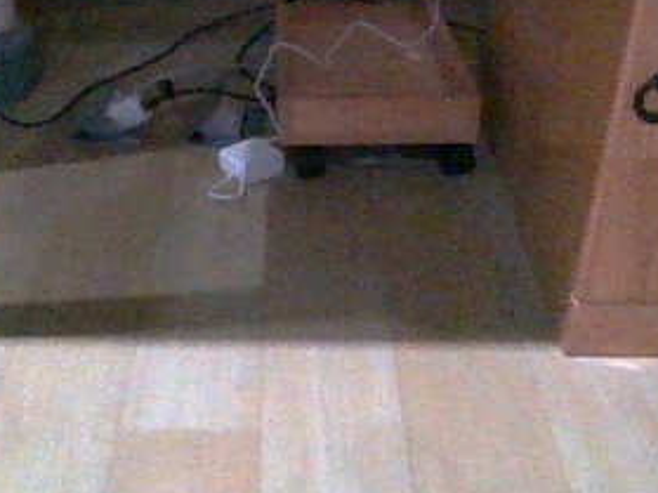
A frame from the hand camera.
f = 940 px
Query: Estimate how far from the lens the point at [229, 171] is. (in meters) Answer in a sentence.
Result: Along the camera's viewing axis, the point at [229, 171] is 1.185 meters out.
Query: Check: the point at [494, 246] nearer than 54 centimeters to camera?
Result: No
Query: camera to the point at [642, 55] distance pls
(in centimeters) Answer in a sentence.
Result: Looking through the camera, the point at [642, 55] is about 77.7 centimeters away.
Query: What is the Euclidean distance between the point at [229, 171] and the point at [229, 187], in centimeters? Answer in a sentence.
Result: The point at [229, 171] and the point at [229, 187] are 2.4 centimeters apart.
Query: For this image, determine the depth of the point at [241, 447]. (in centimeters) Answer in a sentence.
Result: The point at [241, 447] sits 82.8 centimeters from the camera.
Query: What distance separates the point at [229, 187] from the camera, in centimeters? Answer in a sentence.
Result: The point at [229, 187] lies at roughly 117.5 centimeters from the camera.
